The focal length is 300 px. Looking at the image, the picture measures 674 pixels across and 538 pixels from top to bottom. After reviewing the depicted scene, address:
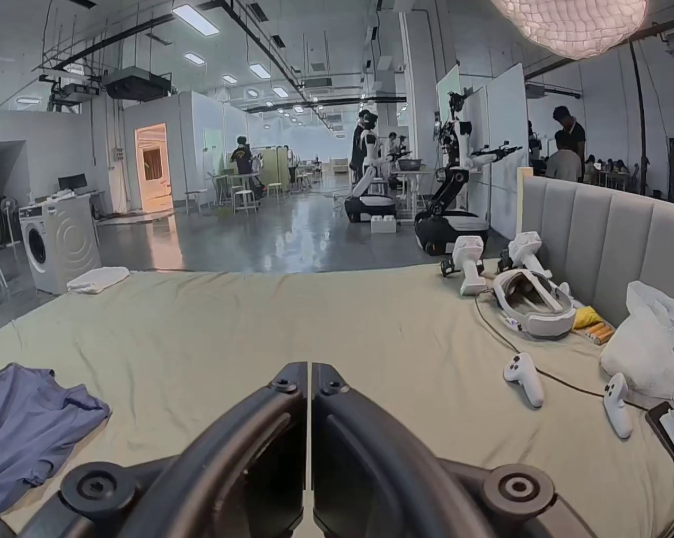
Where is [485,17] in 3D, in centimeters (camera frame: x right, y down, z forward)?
(377.5, -584.8, 492.4)

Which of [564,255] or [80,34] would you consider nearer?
[564,255]

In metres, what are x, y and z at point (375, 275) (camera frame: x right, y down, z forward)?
(0.144, 0.026, 1.130)

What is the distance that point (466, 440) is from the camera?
423 mm

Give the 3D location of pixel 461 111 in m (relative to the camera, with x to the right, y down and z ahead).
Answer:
(1.206, -1.435, 2.424)

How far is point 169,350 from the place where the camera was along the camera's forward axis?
2.185ft

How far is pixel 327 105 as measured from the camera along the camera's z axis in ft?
21.82

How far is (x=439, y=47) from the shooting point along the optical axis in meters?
4.82

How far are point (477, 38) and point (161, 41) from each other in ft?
25.59

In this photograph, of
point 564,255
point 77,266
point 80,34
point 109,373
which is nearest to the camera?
point 109,373

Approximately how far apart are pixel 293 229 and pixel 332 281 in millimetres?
3184

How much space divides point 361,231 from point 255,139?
4.72m

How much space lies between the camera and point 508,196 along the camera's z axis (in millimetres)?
2786

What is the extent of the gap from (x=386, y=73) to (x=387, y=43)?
78.4 centimetres

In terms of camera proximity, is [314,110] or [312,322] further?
[314,110]

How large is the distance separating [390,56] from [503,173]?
5.05m

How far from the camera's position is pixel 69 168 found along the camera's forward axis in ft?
16.41

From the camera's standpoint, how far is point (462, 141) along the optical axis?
2333mm

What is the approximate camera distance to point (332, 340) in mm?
735

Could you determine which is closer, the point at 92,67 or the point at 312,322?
the point at 312,322

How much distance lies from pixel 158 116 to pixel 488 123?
712.0cm

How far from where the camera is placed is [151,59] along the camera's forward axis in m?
5.10

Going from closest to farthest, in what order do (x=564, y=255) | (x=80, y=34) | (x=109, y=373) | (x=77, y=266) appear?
(x=109, y=373), (x=564, y=255), (x=77, y=266), (x=80, y=34)
